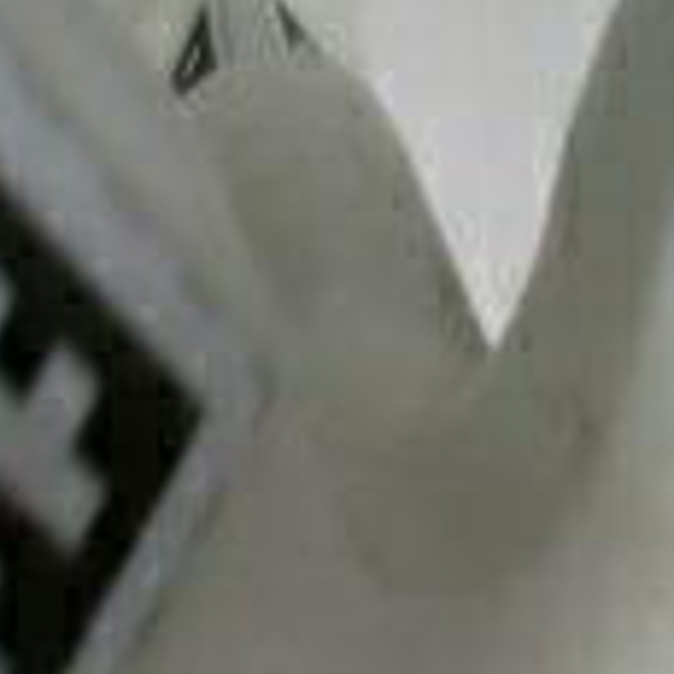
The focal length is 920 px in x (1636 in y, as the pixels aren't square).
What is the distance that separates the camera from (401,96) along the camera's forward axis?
0.573 feet

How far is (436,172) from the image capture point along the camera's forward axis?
0.587ft

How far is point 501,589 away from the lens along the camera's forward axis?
0.06m

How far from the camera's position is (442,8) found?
6.84 inches
